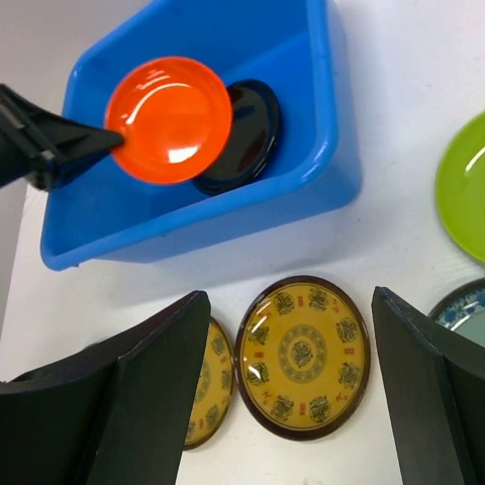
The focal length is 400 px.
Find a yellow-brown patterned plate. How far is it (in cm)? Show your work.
Pixel: (303, 343)
Endpoints: (303, 276), (303, 439)
Size in the image = 439 - 276 = 163 px
Actual size: about 14.8 cm
Distance = focal length * actual size / size in the image = 400 * 14.8 / 163 = 36.3 cm
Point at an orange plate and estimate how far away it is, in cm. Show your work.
Pixel: (171, 108)
Endpoints: (154, 59), (184, 180)
Size in the image = sqrt((184 - 154)^2 + (180 - 59)^2) = 125 px
Actual size: about 14.2 cm
Distance = focal length * actual size / size in the image = 400 * 14.2 / 125 = 45.4 cm
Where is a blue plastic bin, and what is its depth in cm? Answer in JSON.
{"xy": [283, 42], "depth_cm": 50.8}
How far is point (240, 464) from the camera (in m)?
0.395
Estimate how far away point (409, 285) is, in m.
0.352
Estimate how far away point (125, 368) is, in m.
0.080
